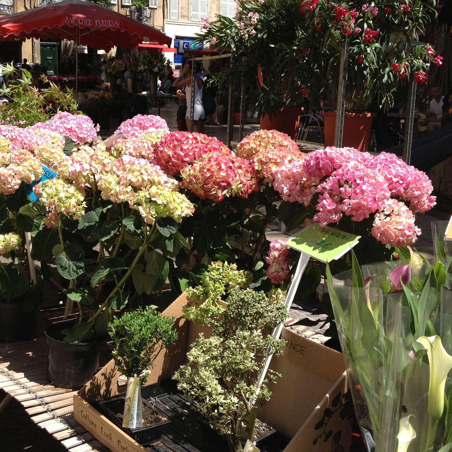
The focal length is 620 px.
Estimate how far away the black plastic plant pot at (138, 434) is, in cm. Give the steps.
Opposite edges: (107, 398), (159, 440)
Real size ≈ 22.0 cm
Apparent size = √((159 − 107)² + (440 − 398)²) = 67 px
Depth = focal length × real size ÷ apparent size = 620 × 22.0 ÷ 67 = 203.6 cm
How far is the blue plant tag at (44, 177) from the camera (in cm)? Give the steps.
Opposite edges: (49, 168), (28, 197)
Real size ≈ 14.6 cm
Apparent size = √((49 − 28)² + (197 − 168)²) = 36 px
Depth = focal length × real size ÷ apparent size = 620 × 14.6 ÷ 36 = 251.4 cm
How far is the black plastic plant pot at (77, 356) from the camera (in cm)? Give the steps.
Opposite edges: (73, 321), (73, 388)
Real size ≈ 26.4 cm
Apparent size = 388 − 321 = 67 px
Depth = focal length × real size ÷ apparent size = 620 × 26.4 ÷ 67 = 244.3 cm
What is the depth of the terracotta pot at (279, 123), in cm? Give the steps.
Opposite edges: (260, 123), (298, 123)
Real size ≈ 33.9 cm
Apparent size = 298 − 260 = 38 px
Depth = focal length × real size ÷ apparent size = 620 × 33.9 ÷ 38 = 553.1 cm
